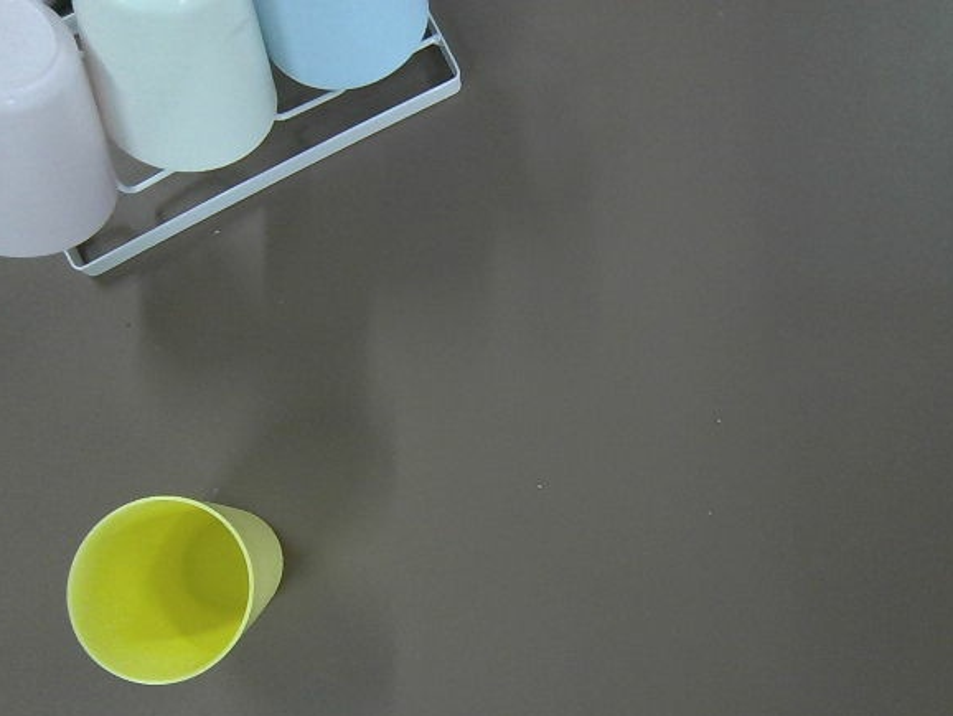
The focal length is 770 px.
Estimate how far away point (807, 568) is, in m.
0.397
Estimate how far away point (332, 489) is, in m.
0.395
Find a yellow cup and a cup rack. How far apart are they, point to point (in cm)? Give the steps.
Yellow cup: pixel (172, 576), depth ≈ 37.8 cm
Cup rack: pixel (139, 223), depth ≈ 40.6 cm
Gap in the image plane ≈ 18.3 cm
Depth gap = 40.6 − 37.8 = 2.8 cm
Straight-line distance = √(gap in the image plane² + depth gap²) = √(18.3² + 2.8²) = 18.5 cm
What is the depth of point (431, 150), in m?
0.413
